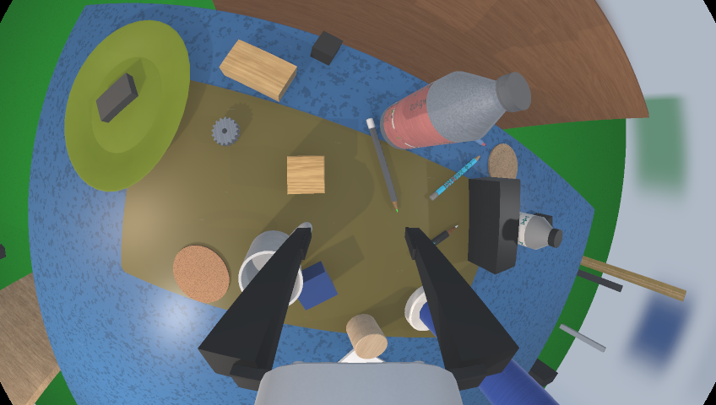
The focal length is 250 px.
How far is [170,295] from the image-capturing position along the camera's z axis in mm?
287

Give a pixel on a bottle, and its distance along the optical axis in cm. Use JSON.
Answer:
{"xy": [452, 110], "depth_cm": 19.2}

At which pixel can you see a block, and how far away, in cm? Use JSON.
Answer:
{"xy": [316, 286], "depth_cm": 30.3}

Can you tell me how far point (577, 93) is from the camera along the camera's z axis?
55.2 centimetres

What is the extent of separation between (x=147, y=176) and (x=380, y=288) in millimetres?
387

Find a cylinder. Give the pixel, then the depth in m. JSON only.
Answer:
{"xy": [366, 337], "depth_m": 0.315}

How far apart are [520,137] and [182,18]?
6.318 ft

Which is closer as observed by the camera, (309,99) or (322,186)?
(322,186)

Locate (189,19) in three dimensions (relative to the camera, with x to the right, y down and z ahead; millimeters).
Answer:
(-252, -273, 240)

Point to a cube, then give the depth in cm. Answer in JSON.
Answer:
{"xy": [306, 175], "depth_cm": 27.9}

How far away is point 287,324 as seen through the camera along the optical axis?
0.343m

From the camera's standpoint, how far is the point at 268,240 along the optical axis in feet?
0.889

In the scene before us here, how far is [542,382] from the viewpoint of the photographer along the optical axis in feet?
4.168

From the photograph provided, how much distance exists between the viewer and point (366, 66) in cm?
32.4

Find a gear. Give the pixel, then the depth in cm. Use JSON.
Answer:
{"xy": [223, 128], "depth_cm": 26.8}

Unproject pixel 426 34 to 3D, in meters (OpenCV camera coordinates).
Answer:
(0.221, -0.542, 0.654)

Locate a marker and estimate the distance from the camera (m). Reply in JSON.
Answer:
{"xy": [442, 235], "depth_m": 0.380}

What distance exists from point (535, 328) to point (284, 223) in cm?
76.3

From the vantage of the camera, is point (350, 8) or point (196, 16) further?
point (350, 8)

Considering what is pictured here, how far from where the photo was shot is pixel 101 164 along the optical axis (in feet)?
0.728

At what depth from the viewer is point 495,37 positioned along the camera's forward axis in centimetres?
53.6

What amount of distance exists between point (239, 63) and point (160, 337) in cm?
44.5

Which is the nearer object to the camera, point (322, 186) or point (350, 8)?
point (322, 186)
